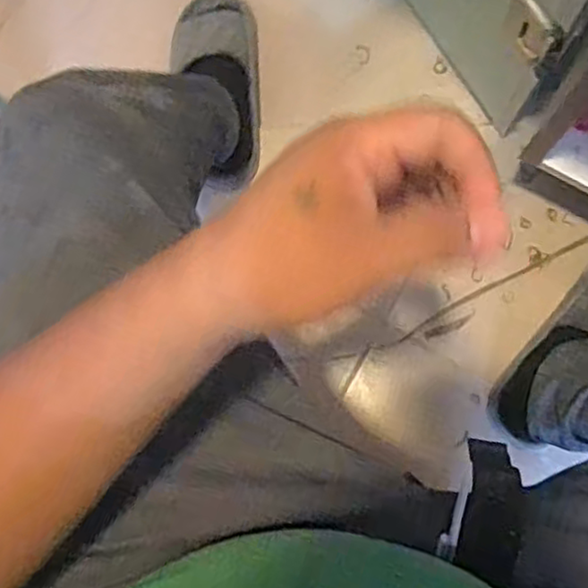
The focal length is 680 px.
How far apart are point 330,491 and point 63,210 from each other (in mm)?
242

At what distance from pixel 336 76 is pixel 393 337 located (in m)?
0.368

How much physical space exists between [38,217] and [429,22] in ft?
2.237

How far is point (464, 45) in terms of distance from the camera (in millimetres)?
887

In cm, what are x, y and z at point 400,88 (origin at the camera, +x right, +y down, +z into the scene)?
(14.8, -28.6, 90.3)

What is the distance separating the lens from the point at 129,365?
27.4 centimetres

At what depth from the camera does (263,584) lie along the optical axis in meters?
0.323

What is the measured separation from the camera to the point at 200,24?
35.02 inches

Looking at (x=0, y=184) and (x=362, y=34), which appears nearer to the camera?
(x=0, y=184)

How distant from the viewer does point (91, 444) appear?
296mm

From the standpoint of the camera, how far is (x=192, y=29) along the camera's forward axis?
0.895 m

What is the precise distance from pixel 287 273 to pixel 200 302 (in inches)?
1.40

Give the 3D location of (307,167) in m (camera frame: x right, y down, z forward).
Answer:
(0.005, -0.047, 0.245)

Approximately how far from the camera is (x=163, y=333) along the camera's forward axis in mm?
264

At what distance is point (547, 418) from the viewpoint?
72.3cm

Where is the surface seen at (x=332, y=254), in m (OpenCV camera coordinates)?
(0.014, -0.015, 0.240)

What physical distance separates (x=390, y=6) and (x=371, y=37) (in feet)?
0.178

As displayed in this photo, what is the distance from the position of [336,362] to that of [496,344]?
0.212 m

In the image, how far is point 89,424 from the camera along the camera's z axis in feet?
0.950
